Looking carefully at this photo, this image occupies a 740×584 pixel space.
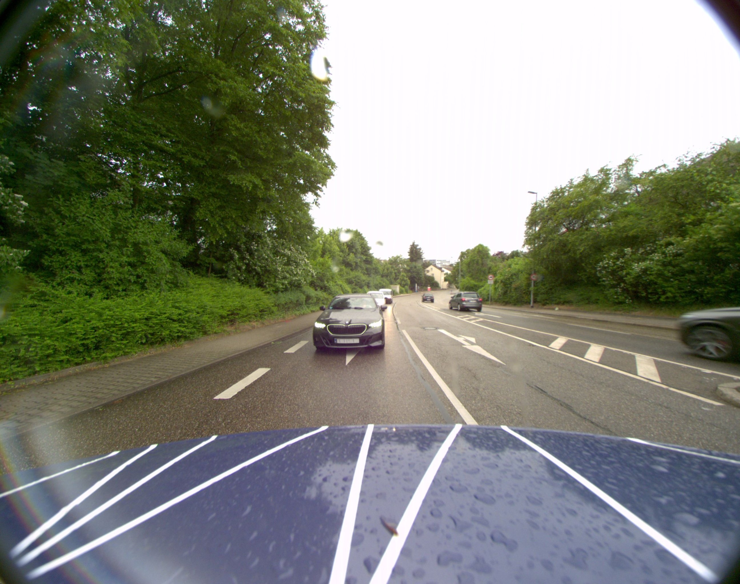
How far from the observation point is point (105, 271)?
588 cm

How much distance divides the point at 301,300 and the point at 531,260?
69.2 feet

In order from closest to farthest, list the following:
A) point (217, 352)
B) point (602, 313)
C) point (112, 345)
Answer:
point (112, 345) → point (217, 352) → point (602, 313)

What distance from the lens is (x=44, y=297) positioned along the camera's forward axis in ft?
16.4

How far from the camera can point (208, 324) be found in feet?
25.5

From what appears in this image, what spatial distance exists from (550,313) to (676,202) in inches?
344

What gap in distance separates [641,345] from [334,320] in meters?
9.32

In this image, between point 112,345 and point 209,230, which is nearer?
point 112,345

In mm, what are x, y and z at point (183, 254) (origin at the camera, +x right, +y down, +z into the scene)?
(-5539, -1180, 7638)

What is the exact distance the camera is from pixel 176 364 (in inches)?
231

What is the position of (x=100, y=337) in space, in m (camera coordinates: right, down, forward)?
(-5.42, 0.84, 5.20)

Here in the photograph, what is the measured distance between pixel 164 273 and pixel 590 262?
21.9 metres

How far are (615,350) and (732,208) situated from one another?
8.24 metres

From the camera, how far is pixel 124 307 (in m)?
5.62

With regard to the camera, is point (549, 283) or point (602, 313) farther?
point (549, 283)

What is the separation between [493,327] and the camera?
11.5 metres

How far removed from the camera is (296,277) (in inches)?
600

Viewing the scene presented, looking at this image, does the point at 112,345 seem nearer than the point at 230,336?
Yes

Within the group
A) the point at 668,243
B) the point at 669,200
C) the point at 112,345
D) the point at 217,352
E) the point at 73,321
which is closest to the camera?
the point at 73,321

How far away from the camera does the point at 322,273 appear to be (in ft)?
80.9

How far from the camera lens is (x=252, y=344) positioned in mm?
7926

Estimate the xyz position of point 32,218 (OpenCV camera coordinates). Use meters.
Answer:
(-8.00, -1.81, 6.14)

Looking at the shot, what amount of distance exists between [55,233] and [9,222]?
0.75 m
